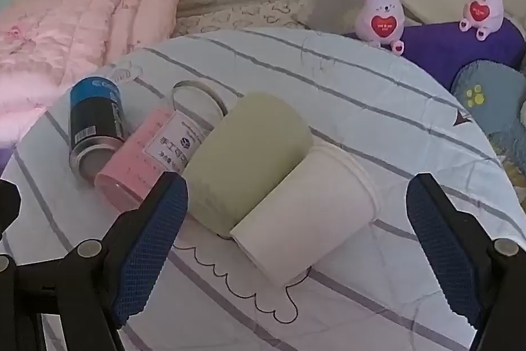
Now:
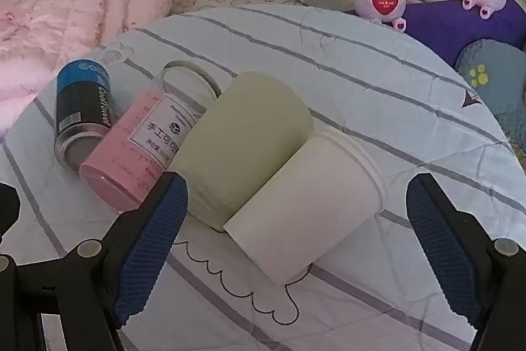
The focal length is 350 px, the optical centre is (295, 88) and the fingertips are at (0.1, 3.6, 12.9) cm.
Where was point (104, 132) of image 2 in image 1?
[118, 145]
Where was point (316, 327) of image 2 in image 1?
[315, 326]
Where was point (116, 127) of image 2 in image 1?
[130, 141]
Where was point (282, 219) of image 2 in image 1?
[284, 225]
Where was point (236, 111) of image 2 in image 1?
[242, 128]
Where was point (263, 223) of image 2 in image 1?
[266, 230]
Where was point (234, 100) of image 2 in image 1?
[239, 118]
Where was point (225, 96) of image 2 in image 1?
[231, 114]
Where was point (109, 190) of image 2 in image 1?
[123, 198]
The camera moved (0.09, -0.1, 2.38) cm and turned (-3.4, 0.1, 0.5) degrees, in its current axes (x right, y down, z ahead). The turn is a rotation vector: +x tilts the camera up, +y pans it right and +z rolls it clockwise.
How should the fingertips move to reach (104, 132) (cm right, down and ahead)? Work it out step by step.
In image 1: (118, 145)
Lens distortion: too large to triangulate
Estimated depth: about 26.3 cm
Right of the camera: about -16.2 cm
Down from the camera: about 3.7 cm
Offset = (right, down, depth) - fingertips = (-16.2, 3.7, 26.3) - (0.1, 3.6, 12.9) = (-16.3, 0.1, 13.4) cm
Between the fingers? no
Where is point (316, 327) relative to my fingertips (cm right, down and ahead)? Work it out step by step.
In image 1: (315, 326)
Lens distortion: large, but it has little effect on this depth
With the camera's turn undone = (315, 326) rotated by (3.4, -0.1, -0.5) degrees = (316, 297)
Parallax in y = 297 - 327 = -30 px
Pixels from centre = 297 - 88 = 209 px
Depth = (focal length * move down - pixels from centre * move ahead) / parallax = (350 * (-0.1) - 209 * 2.38) / (-30) = (-35 - 497.42) / (-30) = -532.42 / (-30) = 17.7 cm
Right of the camera: about 1.3 cm
Down from the camera: about 14.6 cm
Offset = (right, down, depth) - fingertips = (1.3, 14.6, 17.7) - (0.1, 3.6, 12.9) = (1.2, 11.0, 4.8) cm
Between the fingers? no
